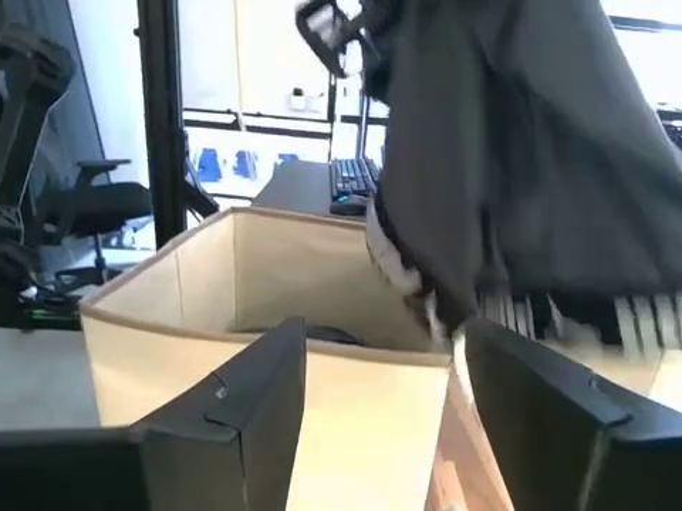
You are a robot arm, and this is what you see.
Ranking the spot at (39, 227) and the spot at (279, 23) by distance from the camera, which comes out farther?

the spot at (279, 23)

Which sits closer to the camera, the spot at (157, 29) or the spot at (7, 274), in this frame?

the spot at (157, 29)

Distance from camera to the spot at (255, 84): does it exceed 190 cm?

yes

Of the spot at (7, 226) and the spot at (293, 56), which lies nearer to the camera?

the spot at (7, 226)

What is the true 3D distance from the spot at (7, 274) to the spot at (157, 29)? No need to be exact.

41 cm

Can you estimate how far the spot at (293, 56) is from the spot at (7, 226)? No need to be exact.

293 cm

